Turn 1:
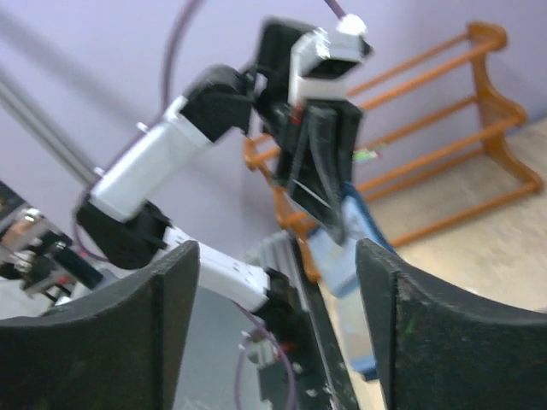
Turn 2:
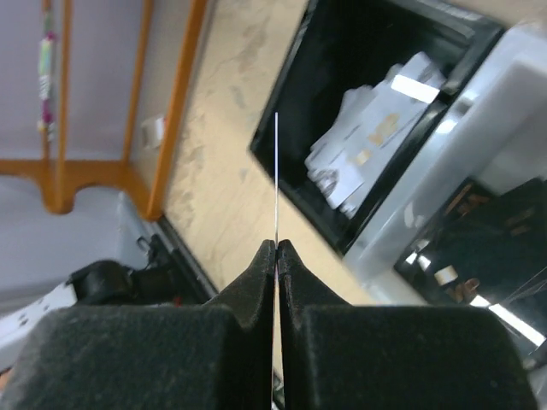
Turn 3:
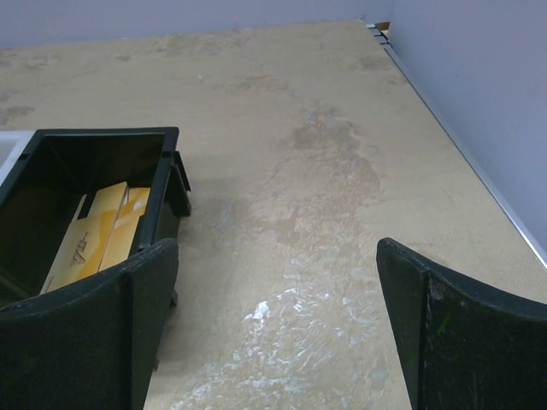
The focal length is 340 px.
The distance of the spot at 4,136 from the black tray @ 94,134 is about 7.5 centimeters.
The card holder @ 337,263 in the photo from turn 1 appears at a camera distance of 31.9 centimeters.
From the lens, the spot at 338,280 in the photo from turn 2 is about 31.5 centimeters away.
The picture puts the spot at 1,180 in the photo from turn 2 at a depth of 59.6 centimeters.
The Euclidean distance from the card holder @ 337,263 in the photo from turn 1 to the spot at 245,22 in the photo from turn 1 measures 51.4 centimeters.
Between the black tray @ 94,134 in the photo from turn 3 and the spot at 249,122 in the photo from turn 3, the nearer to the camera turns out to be the black tray @ 94,134 in the photo from turn 3.
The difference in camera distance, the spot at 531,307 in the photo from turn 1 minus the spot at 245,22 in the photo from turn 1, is -11.2 centimeters.
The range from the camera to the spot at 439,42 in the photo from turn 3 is 46.0 centimeters.
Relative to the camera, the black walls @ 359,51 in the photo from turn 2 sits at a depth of 25.0 centimeters.
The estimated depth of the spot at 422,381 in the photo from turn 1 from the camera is 8.2 centimeters.
